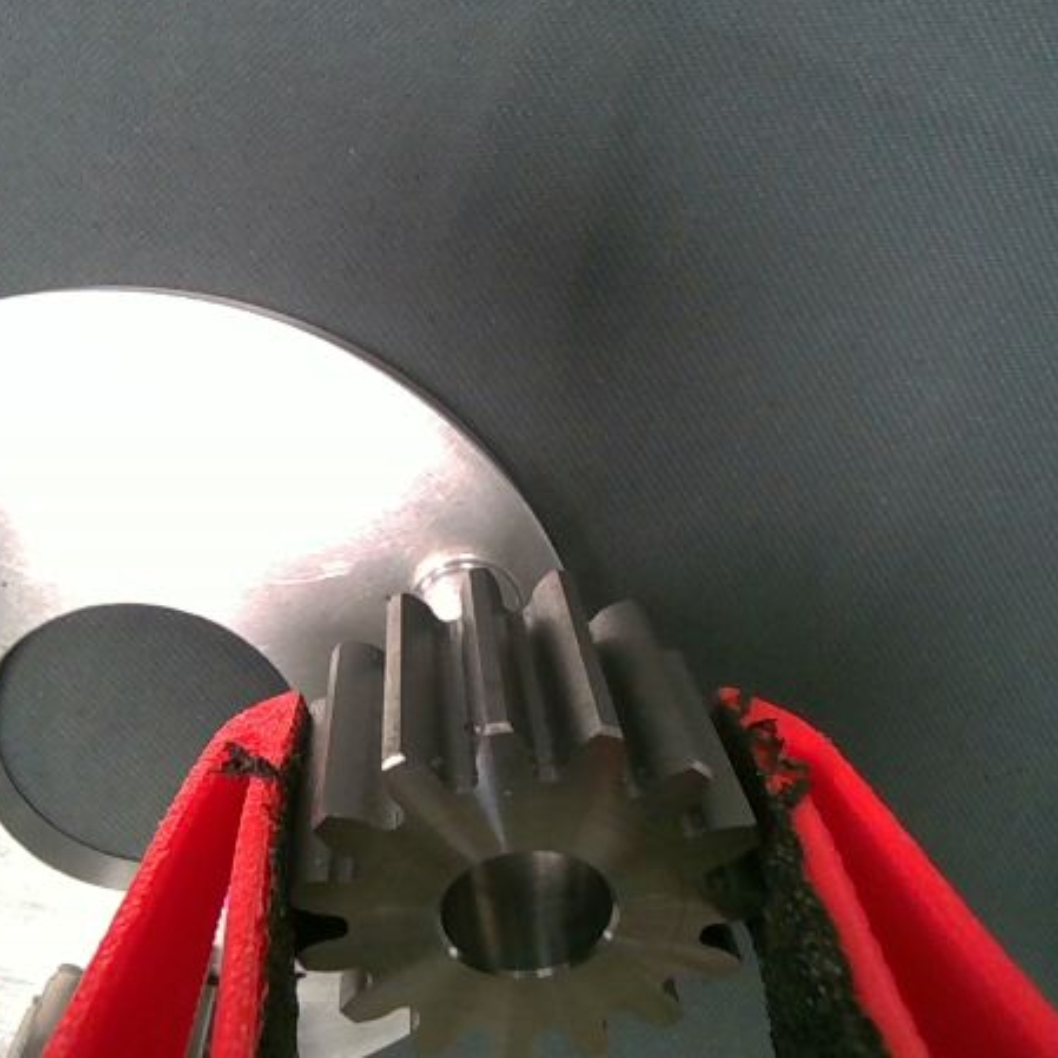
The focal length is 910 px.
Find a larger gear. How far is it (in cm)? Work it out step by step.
Pixel: (526, 804)
Endpoints: (308, 805), (753, 821)
Size in pixels = sqrt((753 - 308)**2 + (821 - 805)**2) = 445 px
True size ~ 3.7 cm
Depth = focal length * true size / size in pixels = 910 * 3.7 / 445 = 7.6 cm
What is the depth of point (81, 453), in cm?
12.3
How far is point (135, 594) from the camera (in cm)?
13.0
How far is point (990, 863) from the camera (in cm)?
16.3
